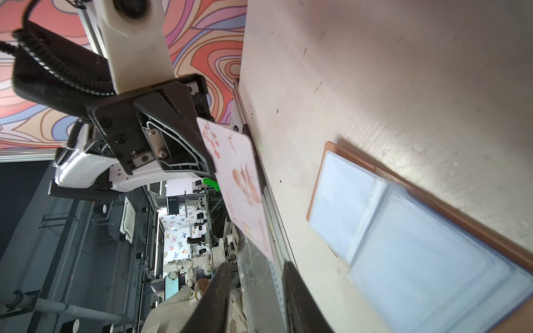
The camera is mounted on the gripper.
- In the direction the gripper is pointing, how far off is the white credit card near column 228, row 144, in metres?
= 0.038
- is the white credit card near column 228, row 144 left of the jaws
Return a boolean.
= true
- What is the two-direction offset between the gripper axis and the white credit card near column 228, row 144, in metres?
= 0.018 to the left; 0.050 up
